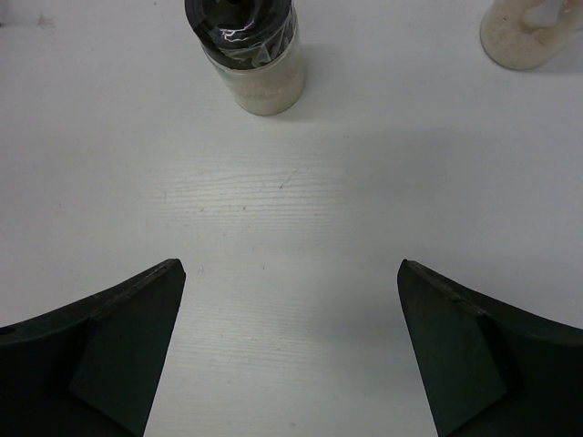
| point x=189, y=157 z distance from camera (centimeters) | 30.8 |
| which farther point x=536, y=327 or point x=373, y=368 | point x=373, y=368 |
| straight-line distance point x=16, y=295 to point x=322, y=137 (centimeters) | 30.5 |
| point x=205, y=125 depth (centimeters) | 30.8 |
